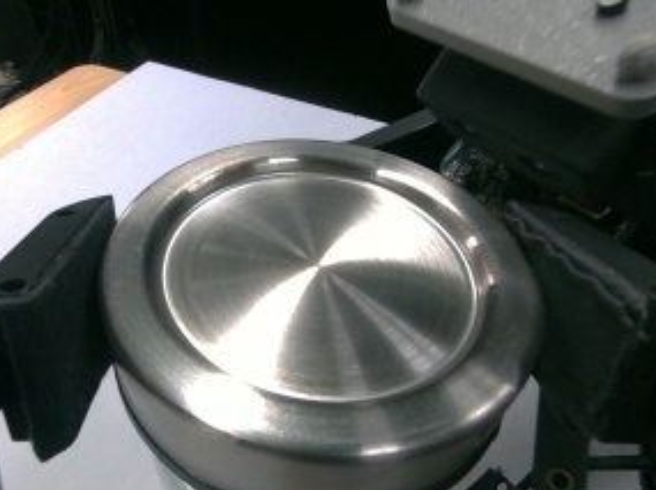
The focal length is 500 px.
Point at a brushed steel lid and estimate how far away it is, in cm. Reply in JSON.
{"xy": [321, 304], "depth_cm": 8.3}
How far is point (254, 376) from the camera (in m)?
0.075
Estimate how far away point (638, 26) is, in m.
0.075
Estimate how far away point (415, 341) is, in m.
0.080
